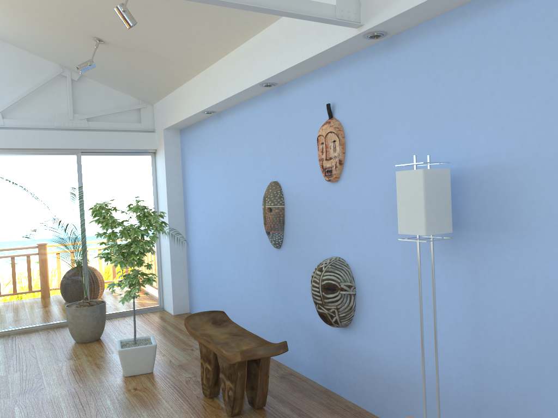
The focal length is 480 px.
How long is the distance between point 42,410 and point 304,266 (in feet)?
6.62

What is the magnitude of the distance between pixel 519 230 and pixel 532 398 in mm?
709

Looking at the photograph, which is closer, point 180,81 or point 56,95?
point 180,81

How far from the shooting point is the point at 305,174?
136 inches

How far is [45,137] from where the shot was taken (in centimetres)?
532

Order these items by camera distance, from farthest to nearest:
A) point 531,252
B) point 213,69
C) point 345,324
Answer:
point 213,69
point 345,324
point 531,252

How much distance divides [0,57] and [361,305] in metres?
4.70

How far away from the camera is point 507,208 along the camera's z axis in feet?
6.85

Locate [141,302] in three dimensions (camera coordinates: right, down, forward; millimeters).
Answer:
(-1699, 1161, 5967)

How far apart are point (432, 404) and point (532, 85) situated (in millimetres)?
1643

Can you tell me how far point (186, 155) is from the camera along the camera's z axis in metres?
5.61

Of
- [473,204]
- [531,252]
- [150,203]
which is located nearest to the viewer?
[531,252]

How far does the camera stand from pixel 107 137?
18.5 ft

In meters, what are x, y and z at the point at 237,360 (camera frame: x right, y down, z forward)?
(-0.24, 0.86, 2.76)

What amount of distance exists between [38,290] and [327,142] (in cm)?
396

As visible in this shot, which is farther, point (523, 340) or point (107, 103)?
point (107, 103)

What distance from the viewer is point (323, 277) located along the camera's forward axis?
3.05 metres

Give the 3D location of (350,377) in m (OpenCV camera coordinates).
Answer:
(0.46, 1.10, 3.13)

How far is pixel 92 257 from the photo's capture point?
18.7 feet

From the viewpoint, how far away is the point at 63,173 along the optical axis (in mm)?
5479

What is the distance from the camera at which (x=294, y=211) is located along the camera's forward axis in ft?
11.9

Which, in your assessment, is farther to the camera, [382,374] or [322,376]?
[322,376]

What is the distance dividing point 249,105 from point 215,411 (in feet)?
8.00
